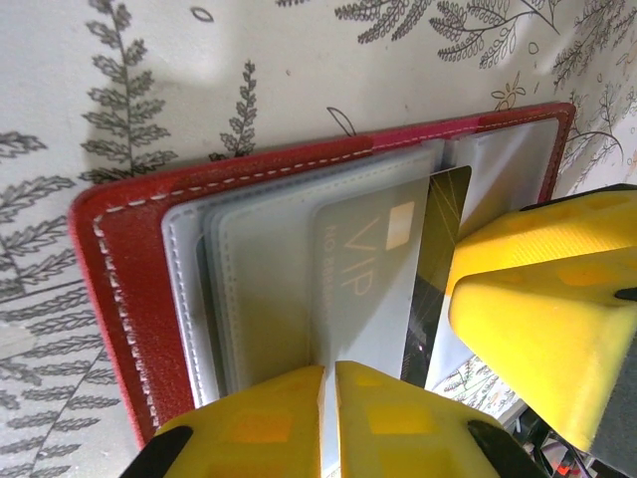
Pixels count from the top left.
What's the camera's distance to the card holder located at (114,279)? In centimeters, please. Roughly 6.0 cm
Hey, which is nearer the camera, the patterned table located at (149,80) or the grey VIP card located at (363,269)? The patterned table
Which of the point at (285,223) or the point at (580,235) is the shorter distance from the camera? The point at (285,223)
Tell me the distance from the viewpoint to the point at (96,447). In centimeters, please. Roughly 7.5 cm
